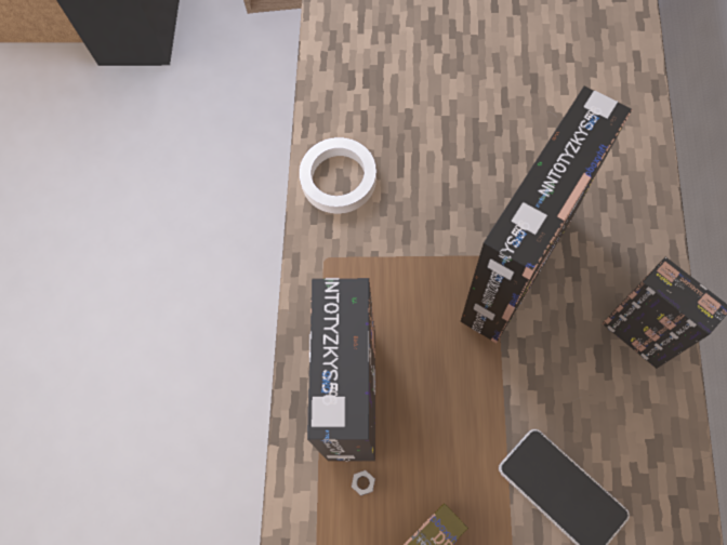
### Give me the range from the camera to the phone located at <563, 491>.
Approximately 884mm

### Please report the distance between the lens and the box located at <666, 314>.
Approximately 812mm

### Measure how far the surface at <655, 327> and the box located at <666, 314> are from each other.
Approximately 47mm

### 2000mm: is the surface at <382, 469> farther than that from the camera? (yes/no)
No

